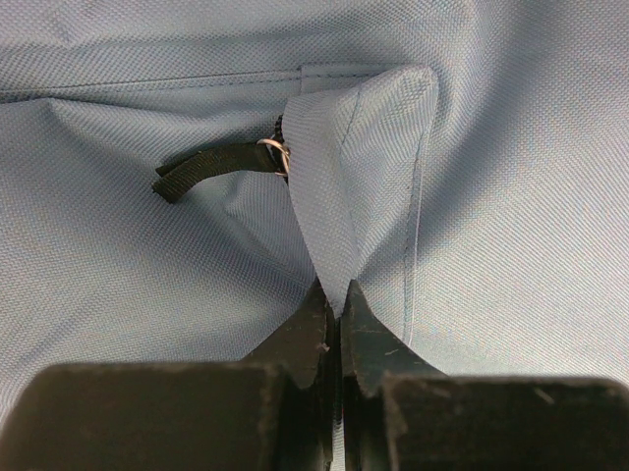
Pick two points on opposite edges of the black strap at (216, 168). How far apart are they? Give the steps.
Actual size ≈ 3.8 cm
Edges: (152, 187), (268, 153)
Size in pixels = √((268 - 152)² + (187 - 153)²) = 121 px
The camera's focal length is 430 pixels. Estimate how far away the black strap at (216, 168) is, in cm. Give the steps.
Depth = focal length · actual size / size in pixels = 430 · 3.8 / 121 = 13.5 cm
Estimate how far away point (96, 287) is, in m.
0.130
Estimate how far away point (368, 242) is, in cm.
14.3
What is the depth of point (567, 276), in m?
0.172
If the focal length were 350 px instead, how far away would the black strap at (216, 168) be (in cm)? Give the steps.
Depth = focal length · actual size / size in pixels = 350 · 3.8 / 121 = 11.0 cm
